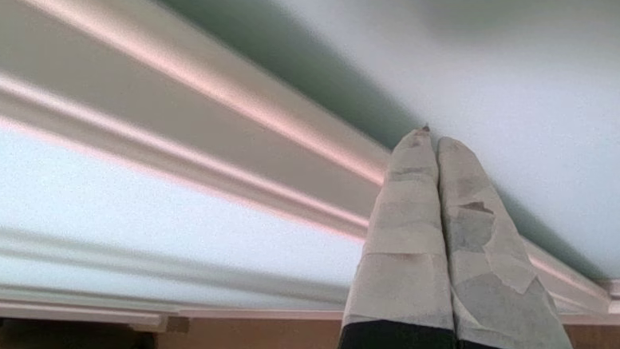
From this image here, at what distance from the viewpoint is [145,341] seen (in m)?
1.255

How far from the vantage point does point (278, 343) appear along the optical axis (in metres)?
1.035

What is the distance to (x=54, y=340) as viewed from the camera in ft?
3.812

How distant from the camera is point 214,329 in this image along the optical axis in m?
1.151
